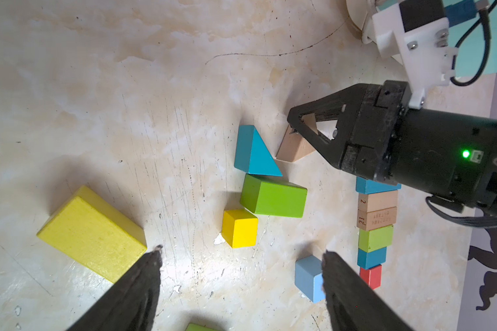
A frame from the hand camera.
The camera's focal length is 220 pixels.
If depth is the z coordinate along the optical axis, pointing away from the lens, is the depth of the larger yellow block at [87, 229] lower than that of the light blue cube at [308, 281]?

yes

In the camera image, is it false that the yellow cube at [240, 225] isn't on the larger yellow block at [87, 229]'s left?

no

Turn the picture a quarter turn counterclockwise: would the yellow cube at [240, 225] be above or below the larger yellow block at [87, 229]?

above

